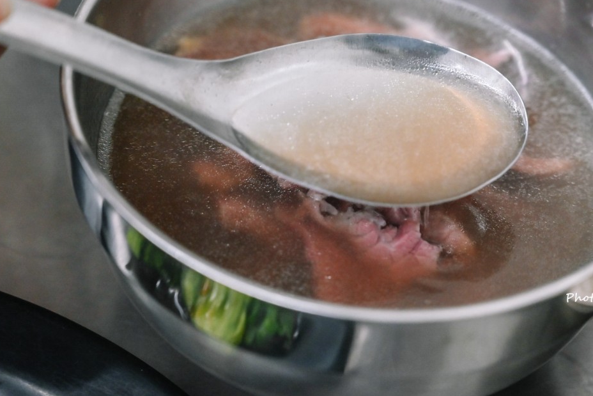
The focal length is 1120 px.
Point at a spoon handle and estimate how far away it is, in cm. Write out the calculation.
Position in the image: (86, 49)
Opposite edges: (2, 20), (175, 83)
Apparent span = sqrt((175 - 2)^2 + (83 - 20)^2) = 184 px
Actual span: about 3.9 cm
Depth = focal length * actual span / apparent span = 1120 * 3.9 / 184 = 23.7 cm
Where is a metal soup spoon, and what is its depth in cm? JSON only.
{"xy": [314, 106], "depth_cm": 27.9}
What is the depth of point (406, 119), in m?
0.279
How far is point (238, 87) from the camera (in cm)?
27.5
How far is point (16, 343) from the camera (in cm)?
26.0
